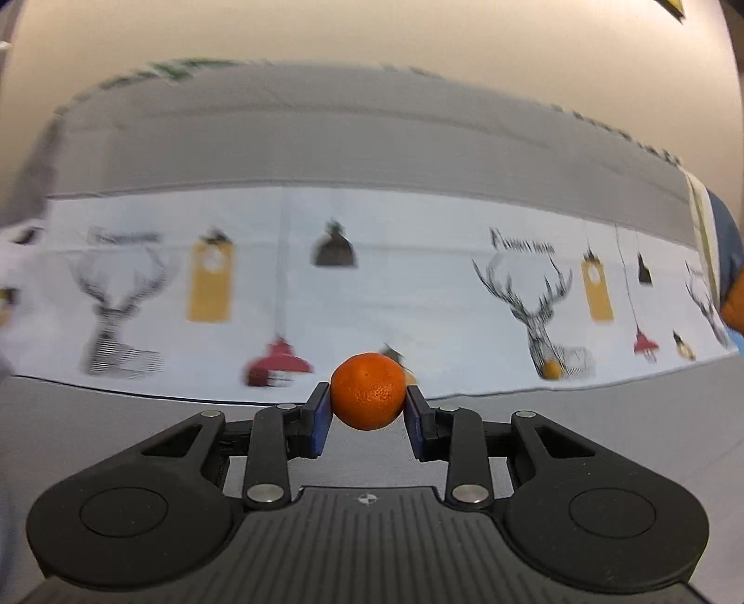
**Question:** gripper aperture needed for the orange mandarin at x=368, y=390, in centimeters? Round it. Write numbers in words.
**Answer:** three centimetres

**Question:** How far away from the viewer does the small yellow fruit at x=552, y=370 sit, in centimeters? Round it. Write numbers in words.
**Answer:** forty-four centimetres

